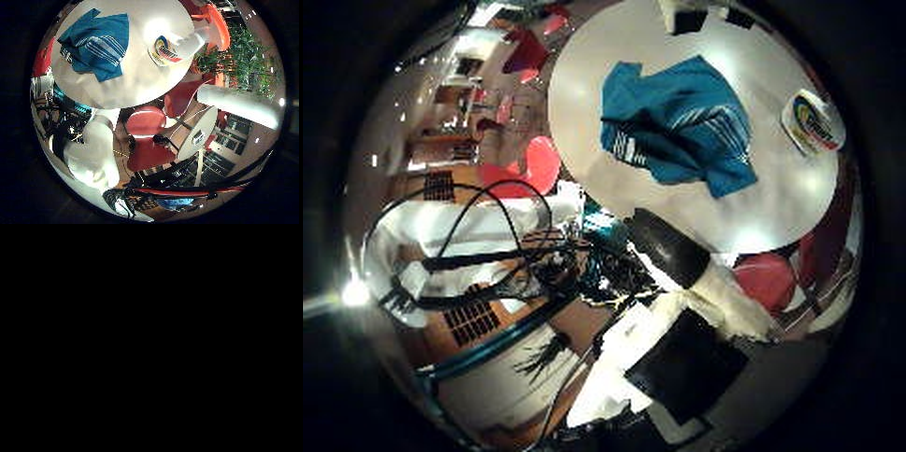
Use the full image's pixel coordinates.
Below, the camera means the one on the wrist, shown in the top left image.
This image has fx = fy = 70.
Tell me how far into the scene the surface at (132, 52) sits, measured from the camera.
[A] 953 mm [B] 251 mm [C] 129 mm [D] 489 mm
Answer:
[B] 251 mm
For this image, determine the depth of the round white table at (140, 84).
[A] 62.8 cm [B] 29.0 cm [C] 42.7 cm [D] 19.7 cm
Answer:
[B] 29.0 cm
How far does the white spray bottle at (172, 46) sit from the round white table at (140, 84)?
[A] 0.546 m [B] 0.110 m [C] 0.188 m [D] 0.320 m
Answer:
[C] 0.188 m
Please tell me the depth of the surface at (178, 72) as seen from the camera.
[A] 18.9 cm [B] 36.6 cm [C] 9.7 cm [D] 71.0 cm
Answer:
[B] 36.6 cm
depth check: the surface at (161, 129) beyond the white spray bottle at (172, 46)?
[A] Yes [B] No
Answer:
[A] Yes
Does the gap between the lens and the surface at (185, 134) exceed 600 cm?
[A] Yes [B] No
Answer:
[B] No
